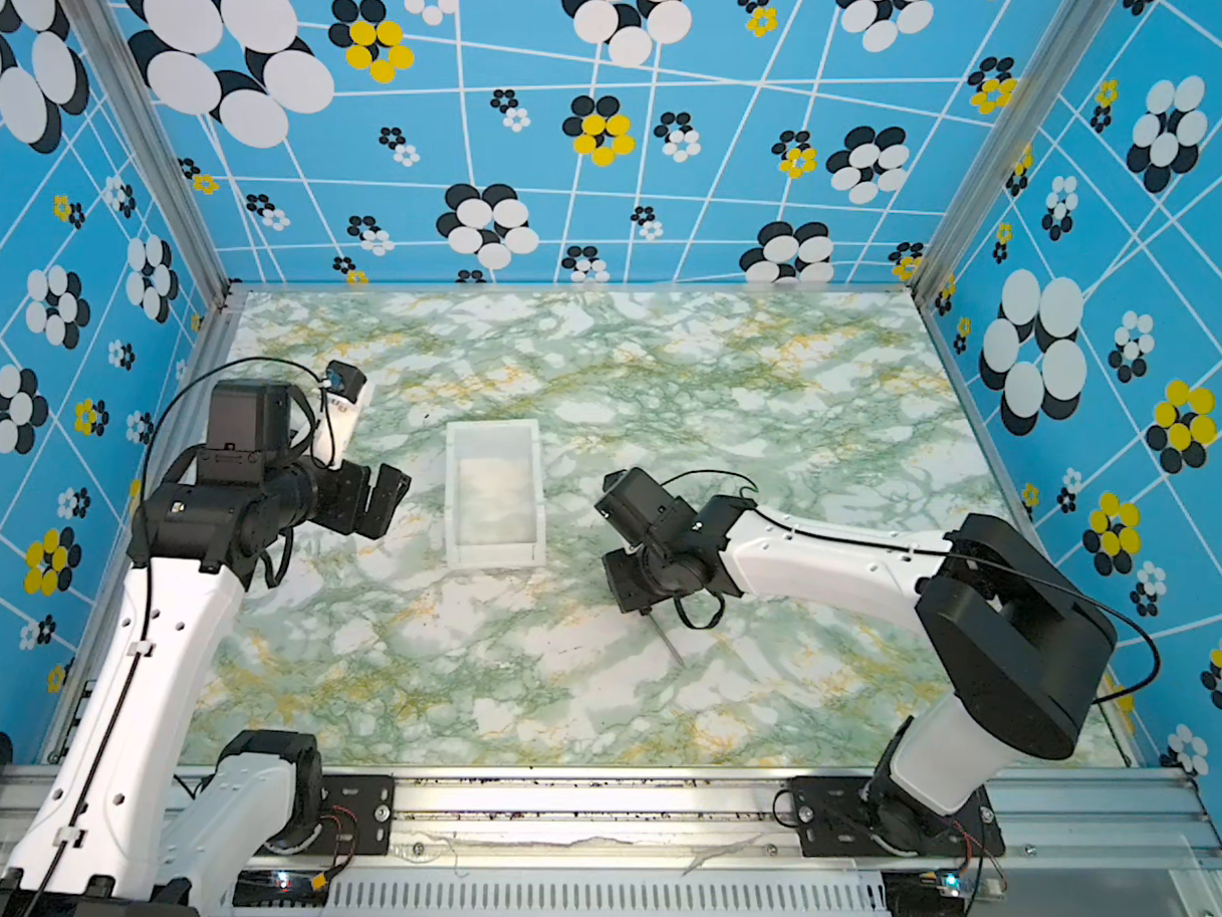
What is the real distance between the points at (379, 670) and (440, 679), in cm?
7.2
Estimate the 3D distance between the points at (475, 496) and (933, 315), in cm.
83.9
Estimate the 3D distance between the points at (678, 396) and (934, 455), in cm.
35.4
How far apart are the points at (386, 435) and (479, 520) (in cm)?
19.4
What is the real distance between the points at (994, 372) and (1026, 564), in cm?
71.4
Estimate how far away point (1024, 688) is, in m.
0.441
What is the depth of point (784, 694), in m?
0.827
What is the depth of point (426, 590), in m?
0.908
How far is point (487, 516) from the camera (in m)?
0.967
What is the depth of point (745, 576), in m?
0.615
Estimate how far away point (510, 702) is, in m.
0.823
